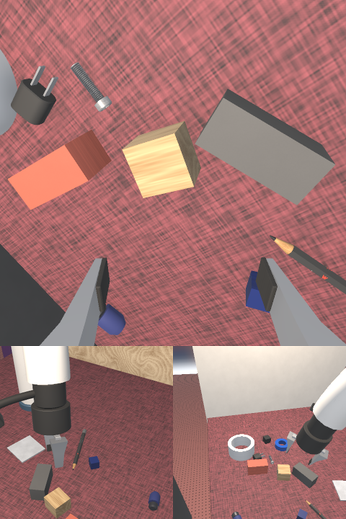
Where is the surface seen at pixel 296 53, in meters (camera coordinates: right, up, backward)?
(0.077, 0.075, -0.184)

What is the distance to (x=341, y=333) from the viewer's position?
0.867 feet

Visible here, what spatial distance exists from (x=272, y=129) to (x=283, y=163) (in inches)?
0.87

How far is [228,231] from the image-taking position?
0.249m

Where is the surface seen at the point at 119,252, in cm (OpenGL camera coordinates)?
(-5.4, -8.0, -28.9)

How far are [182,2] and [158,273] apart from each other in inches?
9.22

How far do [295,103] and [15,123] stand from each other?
0.231 meters

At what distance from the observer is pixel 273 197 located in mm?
227

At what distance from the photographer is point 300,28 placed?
7.04 inches

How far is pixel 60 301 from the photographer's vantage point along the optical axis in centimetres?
34.4

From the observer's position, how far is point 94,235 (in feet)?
0.943

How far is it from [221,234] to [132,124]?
120 millimetres

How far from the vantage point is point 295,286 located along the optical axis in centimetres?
25.6

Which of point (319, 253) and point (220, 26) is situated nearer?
point (220, 26)

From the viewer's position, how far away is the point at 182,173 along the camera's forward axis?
0.653 ft

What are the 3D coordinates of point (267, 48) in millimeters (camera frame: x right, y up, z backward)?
(60, 79, -187)

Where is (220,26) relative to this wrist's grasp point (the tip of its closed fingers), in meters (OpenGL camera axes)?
(0.026, 0.136, -0.059)

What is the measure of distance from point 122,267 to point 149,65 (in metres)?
0.199

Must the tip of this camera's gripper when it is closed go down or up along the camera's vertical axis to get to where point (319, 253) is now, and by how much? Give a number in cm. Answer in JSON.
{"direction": "down", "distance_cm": 2.2}

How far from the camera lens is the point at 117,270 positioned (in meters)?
0.300

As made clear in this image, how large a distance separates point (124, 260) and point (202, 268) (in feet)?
0.256
